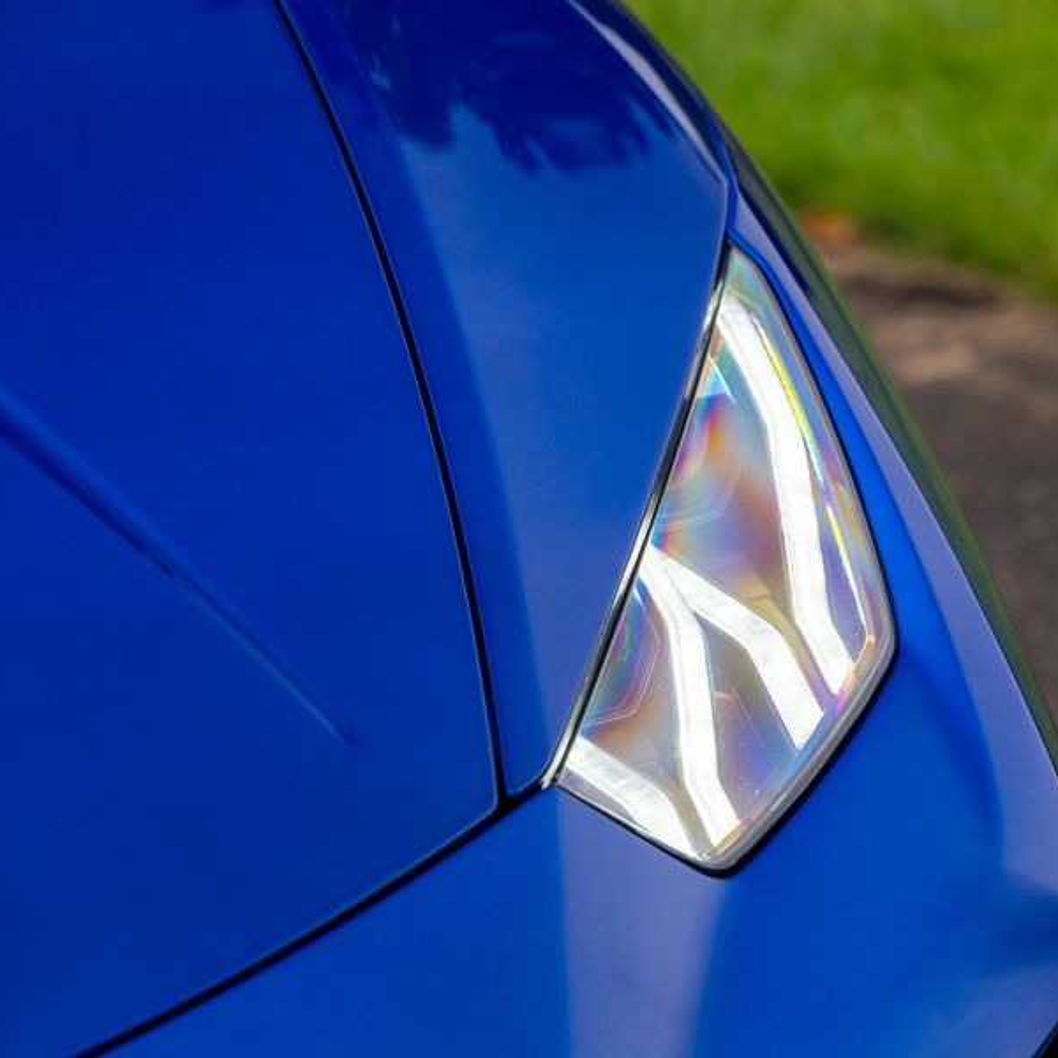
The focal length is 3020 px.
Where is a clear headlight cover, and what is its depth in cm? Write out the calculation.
Position in the image: (736, 605)
Endpoints: (688, 859), (757, 272)
Size in pixels = √((757 - 688)² + (859 - 272)²) = 591 px
Actual size ≈ 42.0 cm
Distance from the camera = focal length × actual size / size in pixels = 3020 × 42.0 / 591 = 214.6 cm
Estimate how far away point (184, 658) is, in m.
2.01
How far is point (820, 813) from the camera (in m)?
2.04
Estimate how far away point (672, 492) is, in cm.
215.9
